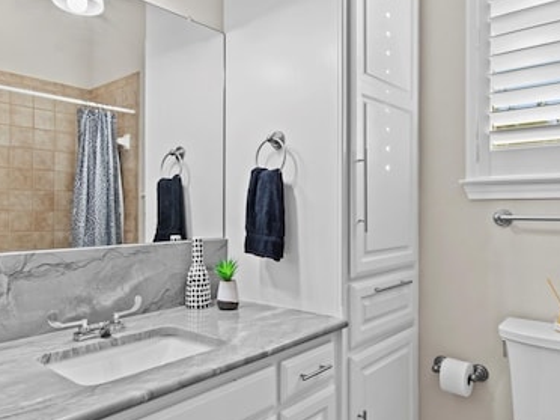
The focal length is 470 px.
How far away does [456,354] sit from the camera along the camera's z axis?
6.61 feet

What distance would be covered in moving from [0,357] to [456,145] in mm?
1782

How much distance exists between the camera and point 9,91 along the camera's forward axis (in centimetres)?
142

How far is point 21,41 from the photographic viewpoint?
1.44 meters

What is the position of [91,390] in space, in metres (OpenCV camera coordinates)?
(-0.40, 0.38, 1.02)

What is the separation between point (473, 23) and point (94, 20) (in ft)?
4.83

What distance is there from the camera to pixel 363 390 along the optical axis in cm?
175

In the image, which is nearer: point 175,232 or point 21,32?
point 21,32

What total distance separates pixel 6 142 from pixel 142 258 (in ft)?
1.91

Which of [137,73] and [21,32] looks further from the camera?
[137,73]

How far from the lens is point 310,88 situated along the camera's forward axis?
172 centimetres

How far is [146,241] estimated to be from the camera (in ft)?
5.76

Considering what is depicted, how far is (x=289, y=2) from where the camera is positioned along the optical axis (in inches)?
70.3

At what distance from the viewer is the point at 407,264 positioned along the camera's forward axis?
202 cm

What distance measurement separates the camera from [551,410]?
1.59 meters

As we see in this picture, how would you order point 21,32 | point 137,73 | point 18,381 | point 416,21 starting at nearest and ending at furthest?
point 18,381 → point 21,32 → point 137,73 → point 416,21

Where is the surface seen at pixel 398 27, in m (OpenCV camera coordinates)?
(0.48, -0.75, 1.91)

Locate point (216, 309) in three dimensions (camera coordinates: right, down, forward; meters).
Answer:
(-0.24, 0.38, 1.81)

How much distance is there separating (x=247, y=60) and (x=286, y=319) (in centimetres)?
105

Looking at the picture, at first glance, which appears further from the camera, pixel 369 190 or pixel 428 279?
pixel 428 279

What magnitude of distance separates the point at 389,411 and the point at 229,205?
105 cm

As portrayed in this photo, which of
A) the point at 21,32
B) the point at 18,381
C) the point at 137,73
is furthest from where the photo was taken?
the point at 137,73

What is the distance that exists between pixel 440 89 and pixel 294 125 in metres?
0.72
